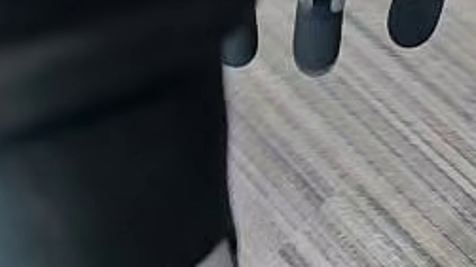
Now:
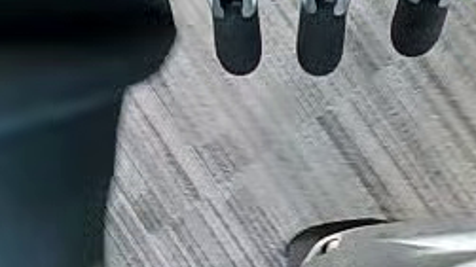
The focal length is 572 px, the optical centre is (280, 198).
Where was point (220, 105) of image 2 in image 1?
hidden
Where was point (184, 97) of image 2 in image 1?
hidden
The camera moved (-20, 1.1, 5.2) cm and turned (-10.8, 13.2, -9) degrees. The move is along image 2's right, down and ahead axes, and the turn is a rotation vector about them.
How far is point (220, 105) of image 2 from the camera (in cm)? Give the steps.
Match in image 1: hidden, so can't triangulate
Depth ≈ 56.4 cm
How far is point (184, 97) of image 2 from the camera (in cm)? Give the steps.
Match in image 1: hidden, so can't triangulate
Depth ≈ 56.6 cm
